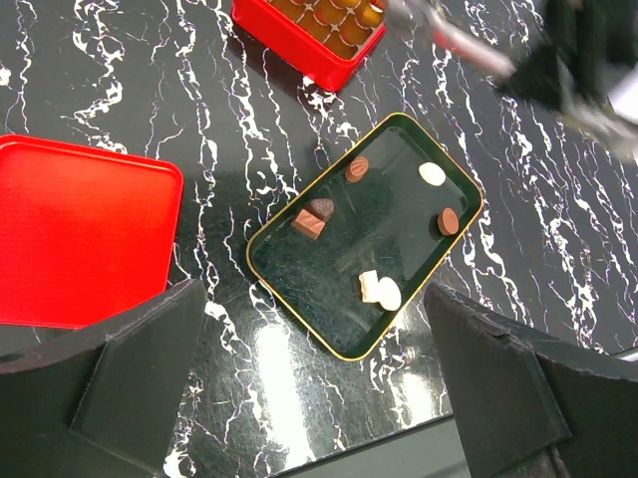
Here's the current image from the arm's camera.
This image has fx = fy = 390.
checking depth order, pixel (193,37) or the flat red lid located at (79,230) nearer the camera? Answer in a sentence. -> In the depth comparison of pixel (193,37) and the flat red lid located at (79,230), the closer one is the flat red lid located at (79,230).
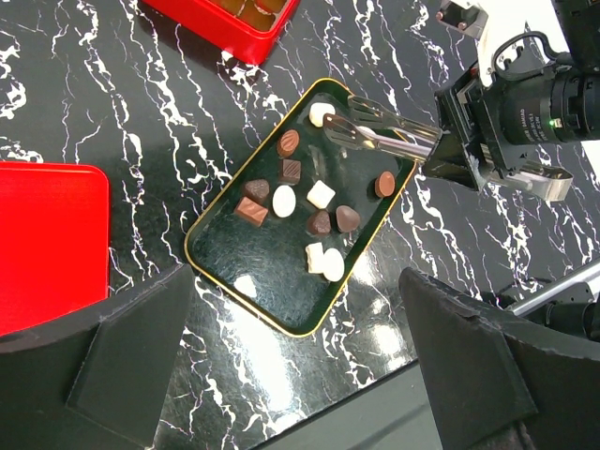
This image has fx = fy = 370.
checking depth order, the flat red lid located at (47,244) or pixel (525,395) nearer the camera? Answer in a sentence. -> In the depth comparison of the flat red lid located at (47,244) and pixel (525,395), the closer one is pixel (525,395).
